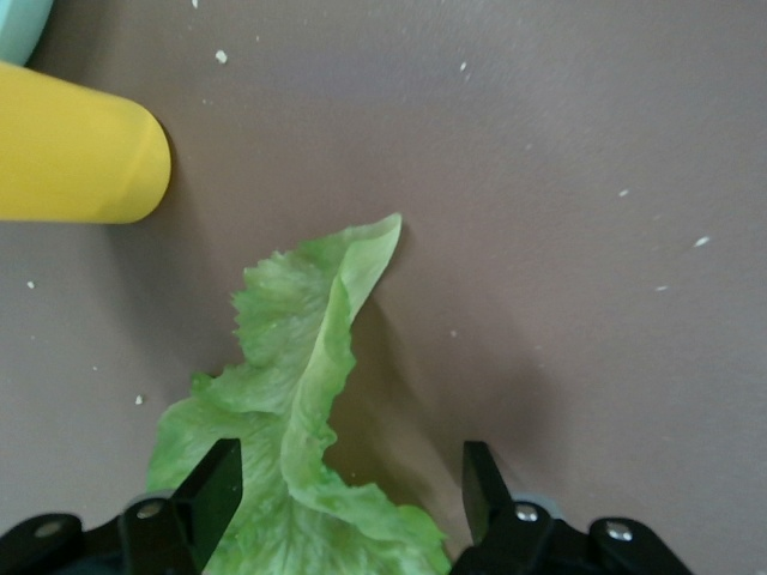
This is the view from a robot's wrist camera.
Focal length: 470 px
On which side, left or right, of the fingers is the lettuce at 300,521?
Left.
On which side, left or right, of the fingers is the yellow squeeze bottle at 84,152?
Left.
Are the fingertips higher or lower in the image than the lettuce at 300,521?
Higher.
